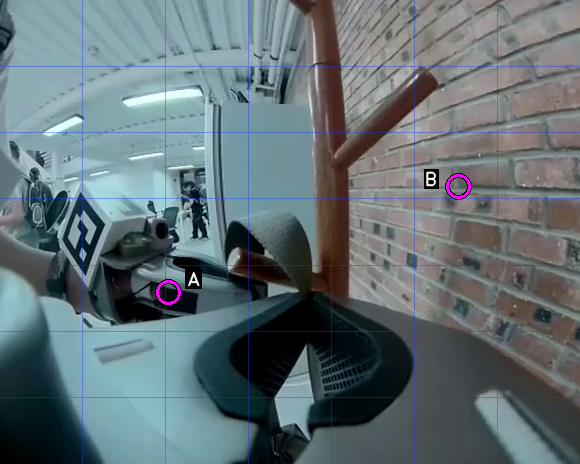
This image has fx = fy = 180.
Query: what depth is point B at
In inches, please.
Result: 10.3
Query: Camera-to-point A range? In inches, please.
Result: 4.9
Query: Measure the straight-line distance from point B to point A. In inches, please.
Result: 19.1
